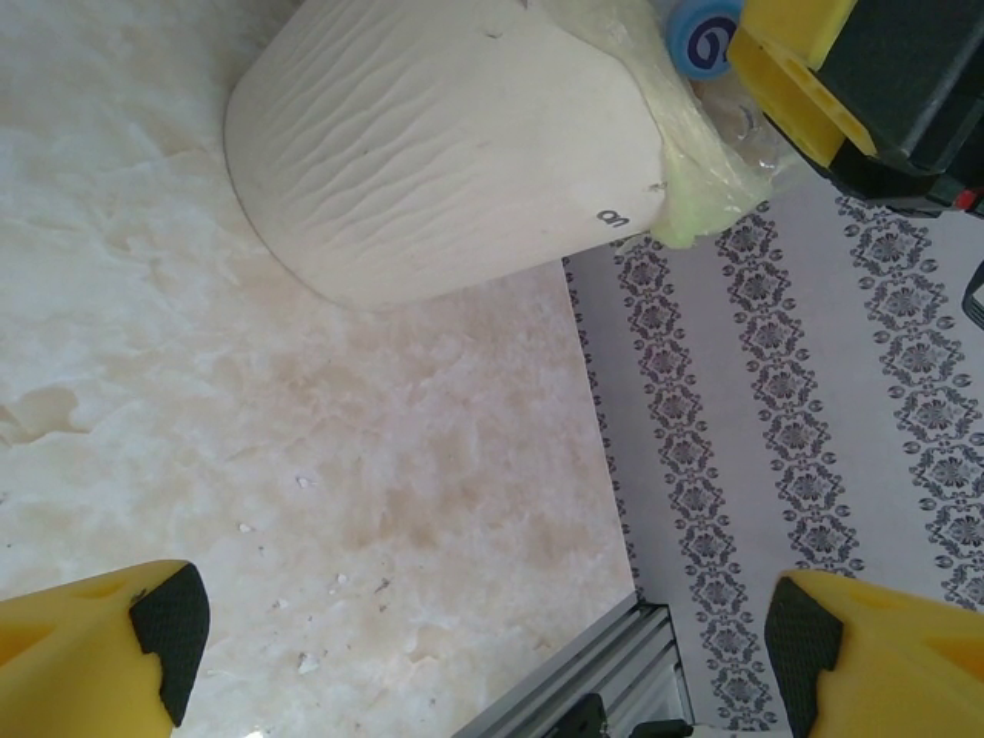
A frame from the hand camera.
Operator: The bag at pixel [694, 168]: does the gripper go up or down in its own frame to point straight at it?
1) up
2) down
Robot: 1
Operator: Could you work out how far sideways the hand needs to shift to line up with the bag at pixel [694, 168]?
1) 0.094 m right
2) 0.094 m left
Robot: 1
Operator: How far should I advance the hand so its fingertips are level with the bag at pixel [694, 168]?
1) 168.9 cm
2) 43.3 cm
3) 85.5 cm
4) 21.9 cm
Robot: 4
